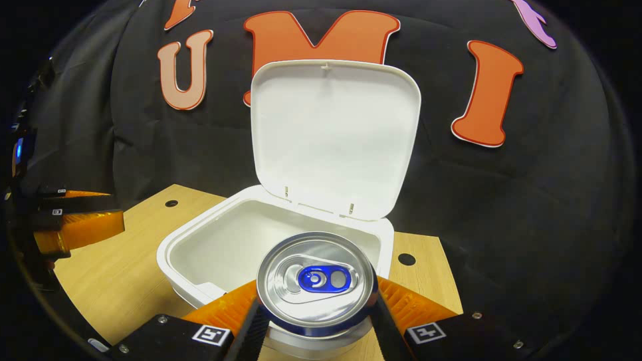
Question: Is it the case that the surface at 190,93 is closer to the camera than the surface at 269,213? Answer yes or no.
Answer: no

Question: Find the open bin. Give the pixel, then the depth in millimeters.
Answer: 201,255, 208 mm

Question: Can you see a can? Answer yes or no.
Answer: yes

